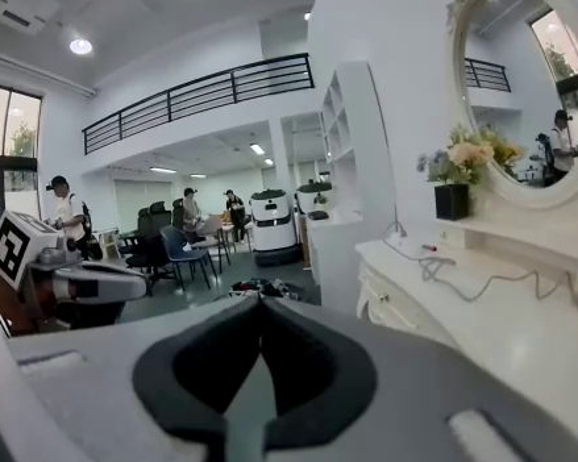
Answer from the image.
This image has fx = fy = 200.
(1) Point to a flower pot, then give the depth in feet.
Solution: (x=448, y=198), 2 ft
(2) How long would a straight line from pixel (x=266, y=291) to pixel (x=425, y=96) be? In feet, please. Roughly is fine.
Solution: 7
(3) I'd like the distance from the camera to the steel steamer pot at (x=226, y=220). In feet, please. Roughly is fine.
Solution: Can't see any steel steamer pot.
